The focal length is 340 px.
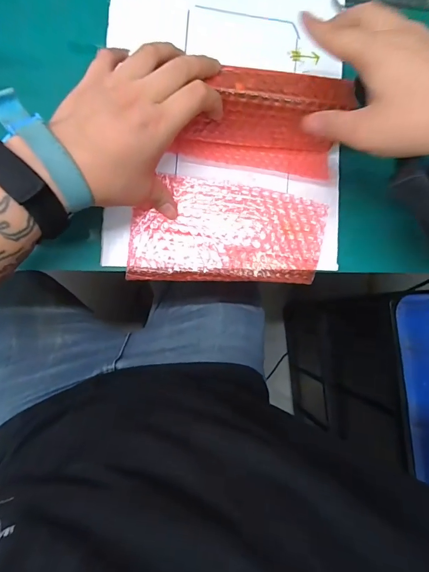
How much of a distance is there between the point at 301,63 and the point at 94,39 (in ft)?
0.714

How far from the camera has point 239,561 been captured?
168 millimetres

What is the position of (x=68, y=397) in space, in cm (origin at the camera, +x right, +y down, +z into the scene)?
(-18.5, 14.2, 43.0)

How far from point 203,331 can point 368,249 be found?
0.842 ft

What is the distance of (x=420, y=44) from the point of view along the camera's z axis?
221 mm

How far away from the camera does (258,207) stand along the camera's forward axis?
34.1cm

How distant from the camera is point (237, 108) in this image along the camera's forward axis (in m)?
0.301

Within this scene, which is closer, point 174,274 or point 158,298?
point 174,274

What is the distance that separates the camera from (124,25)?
347 mm

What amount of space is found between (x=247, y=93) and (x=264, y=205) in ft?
0.327

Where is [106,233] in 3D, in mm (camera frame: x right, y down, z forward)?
(-107, -52, 337)

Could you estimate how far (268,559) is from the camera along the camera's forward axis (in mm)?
169

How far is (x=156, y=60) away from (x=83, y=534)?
321 millimetres

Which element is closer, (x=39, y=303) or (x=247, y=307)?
(x=247, y=307)

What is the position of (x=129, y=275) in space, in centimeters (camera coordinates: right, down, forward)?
(-8.5, -1.0, 34.0)

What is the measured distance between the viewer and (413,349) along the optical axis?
0.516m

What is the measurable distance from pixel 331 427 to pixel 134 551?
0.701 meters

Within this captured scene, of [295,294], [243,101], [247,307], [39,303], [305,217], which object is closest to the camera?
[243,101]

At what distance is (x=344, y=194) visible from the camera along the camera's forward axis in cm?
35.8

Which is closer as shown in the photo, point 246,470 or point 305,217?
point 246,470

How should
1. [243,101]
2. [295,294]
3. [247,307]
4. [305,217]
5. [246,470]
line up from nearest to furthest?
[246,470]
[243,101]
[305,217]
[247,307]
[295,294]

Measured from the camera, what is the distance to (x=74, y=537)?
181 mm

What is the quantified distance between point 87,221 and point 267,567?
30.2 centimetres
